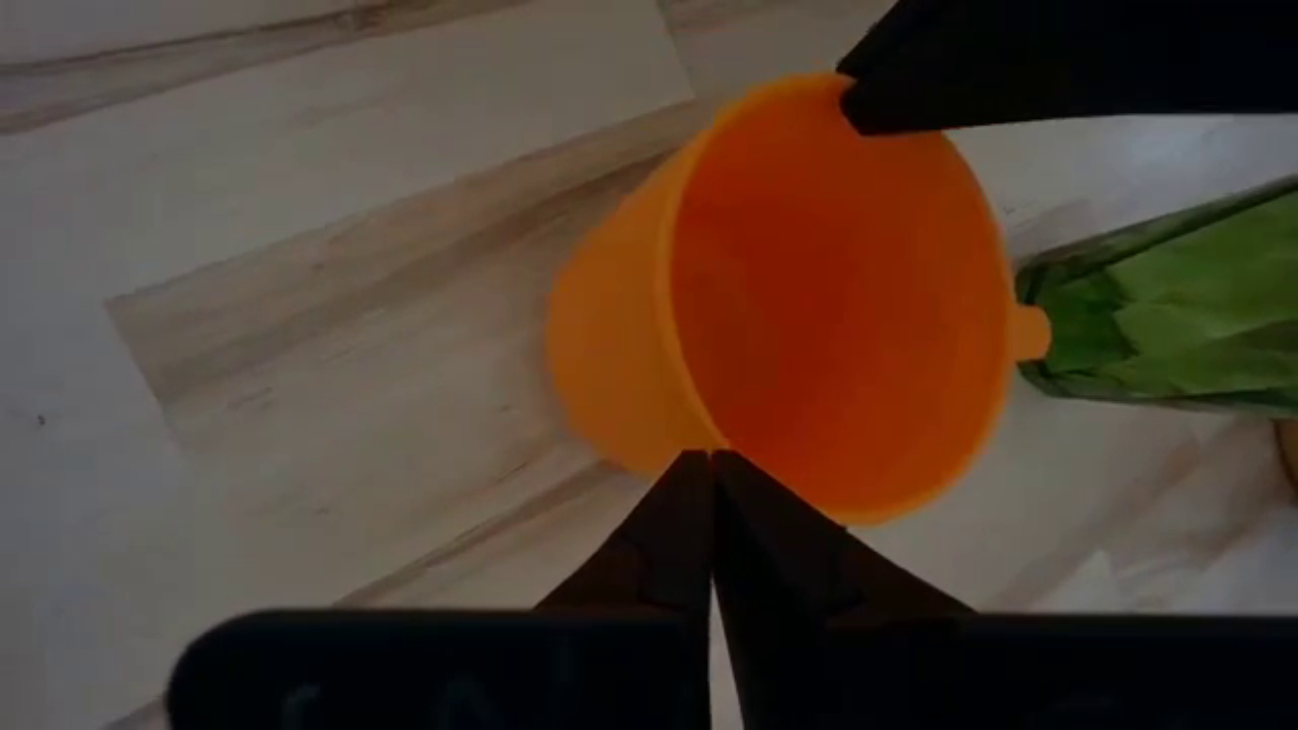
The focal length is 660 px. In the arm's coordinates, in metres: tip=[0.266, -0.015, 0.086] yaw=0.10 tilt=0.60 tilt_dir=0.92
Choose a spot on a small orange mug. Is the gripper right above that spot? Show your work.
Small orange mug: pixel (791, 325)
Where the gripper would land: (554, 460)
Error right in the picture ≈ 0.058 m
Error up in the picture ≈ 0.039 m
Picture right, in the arm's axes = (cos(yaw), sin(yaw)) = (cos(0.10), sin(0.10)) = (0.995, 0.100)
Picture up, in the arm's axes = (-sin(yaw), cos(yaw)) = (-0.100, 0.995)
Move = error right × picture right + error up × picture up = 0.058 × (0.995, 0.100) + 0.039 × (-0.100, 0.995) = (0.054, 0.045) m
Target = tip + move = (0.266, -0.015) + (0.054, 0.045) = (0.320, 0.030) m
Length of the move = √(0.054² + 0.045²) = 0.070 m
Lined up (within 0.02 m)? 0.070 ≥ 0.02, so no
